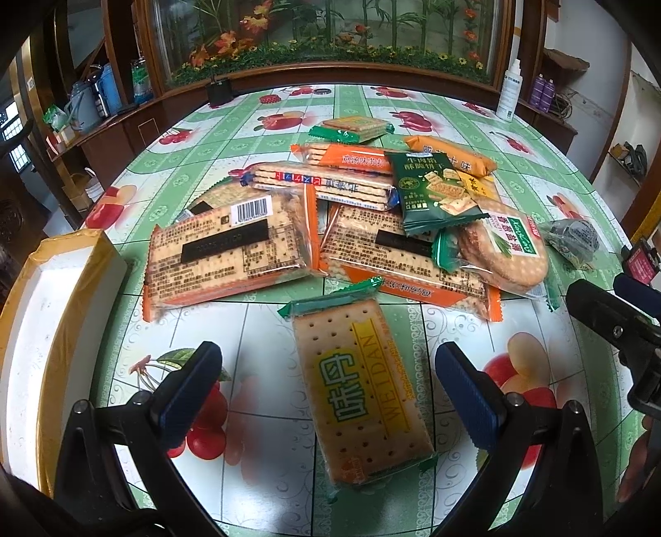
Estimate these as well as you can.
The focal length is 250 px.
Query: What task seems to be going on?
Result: The gripper seems to be picking up packaged snacks, perhaps to put them in the open box.
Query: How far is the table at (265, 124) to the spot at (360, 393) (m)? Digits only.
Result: 0.366
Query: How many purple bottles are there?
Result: Two
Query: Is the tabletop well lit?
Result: Yes, the tabletop is brightly lit and easy to see.
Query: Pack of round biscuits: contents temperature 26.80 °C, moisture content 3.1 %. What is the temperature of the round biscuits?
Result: The round biscuits are at 26.80 °C.
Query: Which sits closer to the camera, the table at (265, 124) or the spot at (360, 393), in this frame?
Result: spot at (360, 393)
